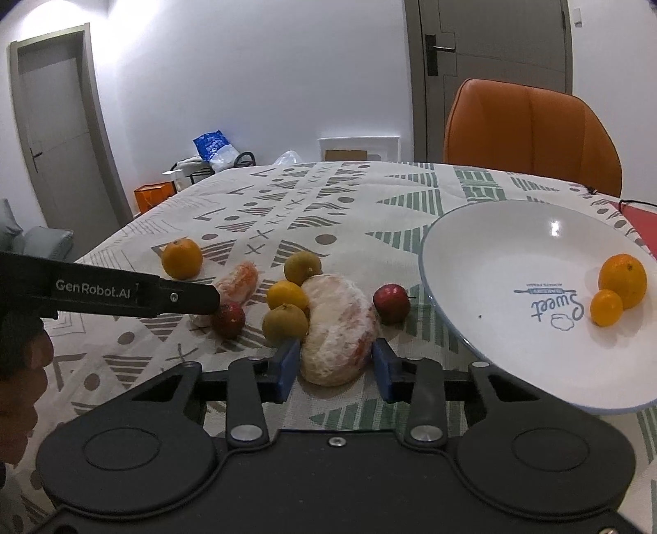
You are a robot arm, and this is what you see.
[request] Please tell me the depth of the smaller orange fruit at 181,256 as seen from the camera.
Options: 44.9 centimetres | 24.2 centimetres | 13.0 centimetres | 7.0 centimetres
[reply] 24.2 centimetres
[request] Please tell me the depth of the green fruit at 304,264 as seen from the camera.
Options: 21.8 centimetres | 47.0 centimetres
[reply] 21.8 centimetres
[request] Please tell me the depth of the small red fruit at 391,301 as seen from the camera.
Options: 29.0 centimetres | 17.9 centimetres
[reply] 17.9 centimetres
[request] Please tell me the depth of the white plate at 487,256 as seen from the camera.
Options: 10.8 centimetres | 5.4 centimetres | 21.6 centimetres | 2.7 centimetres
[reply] 21.6 centimetres
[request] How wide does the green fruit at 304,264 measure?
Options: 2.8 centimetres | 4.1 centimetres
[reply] 2.8 centimetres
